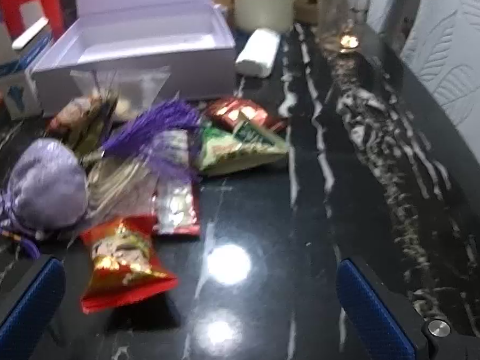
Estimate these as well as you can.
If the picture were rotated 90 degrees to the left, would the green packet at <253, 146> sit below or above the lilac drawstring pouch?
above
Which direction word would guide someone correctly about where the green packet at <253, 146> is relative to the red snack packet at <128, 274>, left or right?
right
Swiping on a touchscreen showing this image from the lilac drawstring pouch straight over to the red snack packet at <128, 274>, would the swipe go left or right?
right
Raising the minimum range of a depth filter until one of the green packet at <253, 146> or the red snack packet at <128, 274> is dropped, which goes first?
the red snack packet
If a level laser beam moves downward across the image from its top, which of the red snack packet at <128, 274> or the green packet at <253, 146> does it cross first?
the green packet
